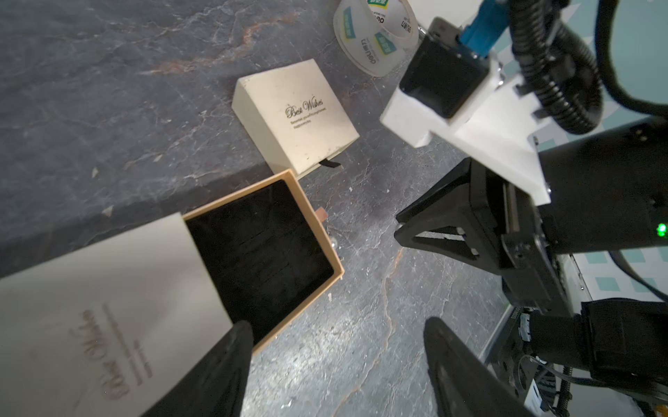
I need the distance between the fingertips and the white tape roll. Reply in plain English.
Approximately 29.2cm.

